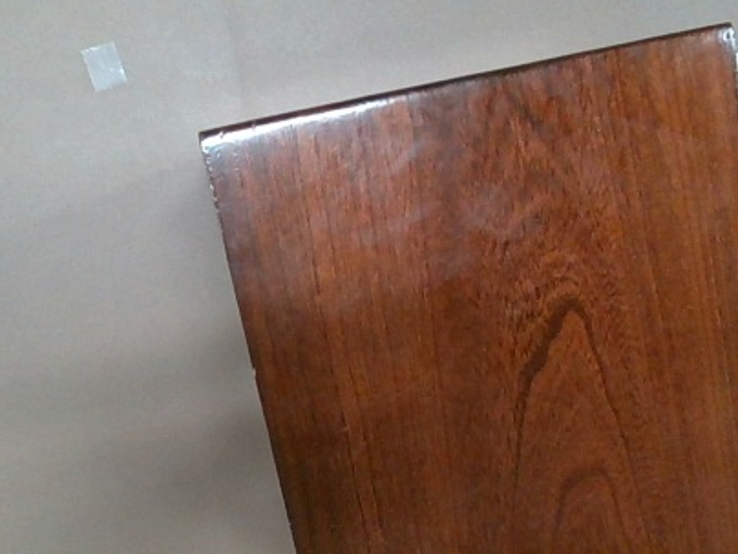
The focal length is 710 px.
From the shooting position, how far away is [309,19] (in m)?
0.517

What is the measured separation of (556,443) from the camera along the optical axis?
36.6 cm

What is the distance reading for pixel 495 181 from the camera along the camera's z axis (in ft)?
1.126

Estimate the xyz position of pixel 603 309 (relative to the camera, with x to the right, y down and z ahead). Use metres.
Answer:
(0.115, 0.017, 0.363)

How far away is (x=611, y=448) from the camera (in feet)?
1.225

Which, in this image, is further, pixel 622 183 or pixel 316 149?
pixel 622 183

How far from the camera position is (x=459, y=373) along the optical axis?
13.82 inches

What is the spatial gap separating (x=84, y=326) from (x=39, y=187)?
0.350 feet

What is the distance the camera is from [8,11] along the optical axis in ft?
1.552

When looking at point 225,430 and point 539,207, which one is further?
point 225,430

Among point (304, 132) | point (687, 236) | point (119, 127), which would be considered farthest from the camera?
point (119, 127)

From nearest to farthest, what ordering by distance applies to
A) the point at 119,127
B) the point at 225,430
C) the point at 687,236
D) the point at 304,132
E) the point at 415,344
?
the point at 304,132, the point at 415,344, the point at 687,236, the point at 119,127, the point at 225,430

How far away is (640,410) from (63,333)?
0.390 m

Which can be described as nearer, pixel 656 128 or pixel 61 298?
pixel 656 128

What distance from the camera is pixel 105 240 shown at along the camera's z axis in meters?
0.505

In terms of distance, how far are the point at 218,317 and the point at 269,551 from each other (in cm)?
19.8

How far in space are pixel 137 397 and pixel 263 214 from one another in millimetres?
268

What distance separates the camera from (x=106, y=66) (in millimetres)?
491

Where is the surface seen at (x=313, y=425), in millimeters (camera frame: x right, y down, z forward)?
(-27, 72, 339)

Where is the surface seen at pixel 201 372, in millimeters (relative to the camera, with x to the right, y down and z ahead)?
(-129, 73, 532)

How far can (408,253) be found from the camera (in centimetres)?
33.8

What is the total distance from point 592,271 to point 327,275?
131mm

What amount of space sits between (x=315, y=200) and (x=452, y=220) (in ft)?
0.215
